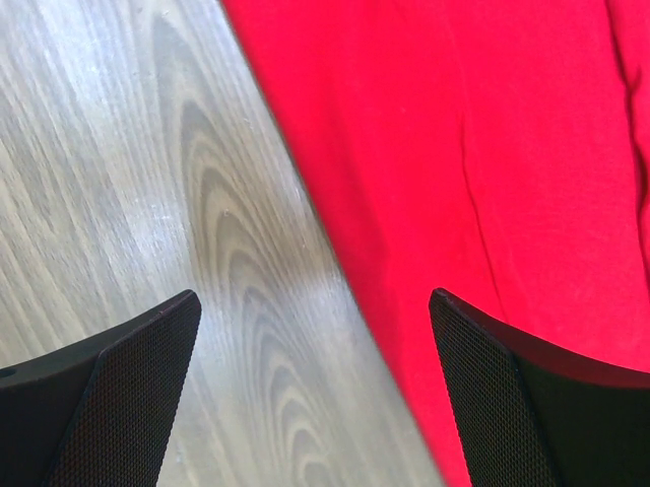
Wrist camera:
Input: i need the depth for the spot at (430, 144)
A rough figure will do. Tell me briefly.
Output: Close to 20 centimeters.
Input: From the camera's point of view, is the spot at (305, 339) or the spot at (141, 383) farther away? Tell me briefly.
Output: The spot at (305, 339), I'd say.
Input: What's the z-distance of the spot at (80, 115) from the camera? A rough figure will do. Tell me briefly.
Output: Approximately 17 centimeters.
